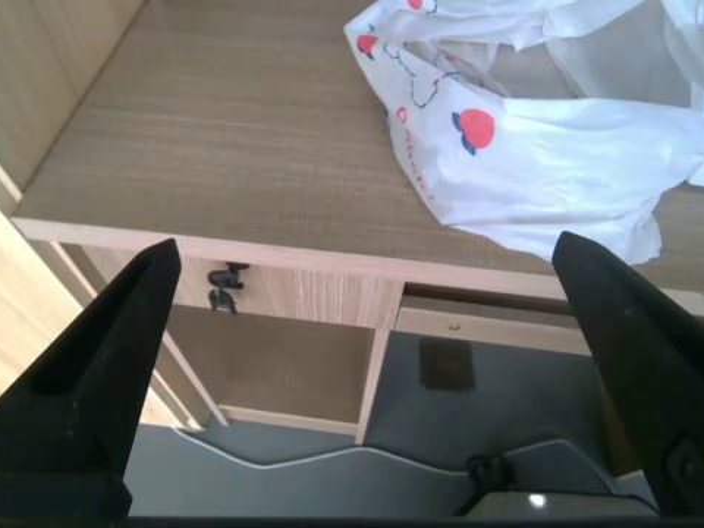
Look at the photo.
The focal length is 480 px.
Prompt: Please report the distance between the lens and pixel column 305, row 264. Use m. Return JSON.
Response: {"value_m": 0.383}

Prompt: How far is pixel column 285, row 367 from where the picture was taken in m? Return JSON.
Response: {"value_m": 0.929}

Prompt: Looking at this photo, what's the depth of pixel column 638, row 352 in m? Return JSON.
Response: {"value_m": 0.099}

